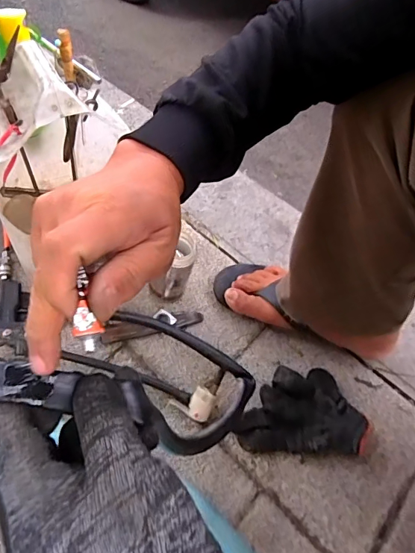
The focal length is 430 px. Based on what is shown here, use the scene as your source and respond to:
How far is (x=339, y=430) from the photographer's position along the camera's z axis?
650 millimetres

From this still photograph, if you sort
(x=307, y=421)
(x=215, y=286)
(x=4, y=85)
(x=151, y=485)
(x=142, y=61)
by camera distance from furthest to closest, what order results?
(x=142, y=61) → (x=215, y=286) → (x=307, y=421) → (x=4, y=85) → (x=151, y=485)

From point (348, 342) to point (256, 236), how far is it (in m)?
0.242

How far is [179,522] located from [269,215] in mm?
701

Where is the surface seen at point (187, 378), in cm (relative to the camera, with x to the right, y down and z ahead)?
(-3.7, 13.8, 65.3)

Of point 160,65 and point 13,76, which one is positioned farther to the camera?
point 160,65

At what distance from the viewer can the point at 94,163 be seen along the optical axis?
693 millimetres

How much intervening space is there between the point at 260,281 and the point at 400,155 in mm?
367

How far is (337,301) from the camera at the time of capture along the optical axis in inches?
23.76

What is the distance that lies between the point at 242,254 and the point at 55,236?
0.596 meters

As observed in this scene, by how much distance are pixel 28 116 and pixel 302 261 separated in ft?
1.309

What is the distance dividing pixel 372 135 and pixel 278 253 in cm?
43.9

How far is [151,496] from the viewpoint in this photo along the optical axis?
21.7cm

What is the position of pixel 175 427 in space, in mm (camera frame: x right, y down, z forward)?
(-52, 192, 616)

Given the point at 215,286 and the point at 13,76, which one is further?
the point at 215,286

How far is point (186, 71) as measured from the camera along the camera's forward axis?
4.457 ft

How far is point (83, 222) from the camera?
8.92 inches

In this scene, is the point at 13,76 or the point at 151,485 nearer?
the point at 151,485

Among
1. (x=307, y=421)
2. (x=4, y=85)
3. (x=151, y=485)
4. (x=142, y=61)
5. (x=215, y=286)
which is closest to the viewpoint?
(x=151, y=485)

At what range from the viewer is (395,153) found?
1.264 feet

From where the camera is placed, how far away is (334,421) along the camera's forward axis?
65.6 cm

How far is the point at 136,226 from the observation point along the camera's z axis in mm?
256

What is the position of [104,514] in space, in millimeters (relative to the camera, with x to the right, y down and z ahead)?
(-50, 106, 212)
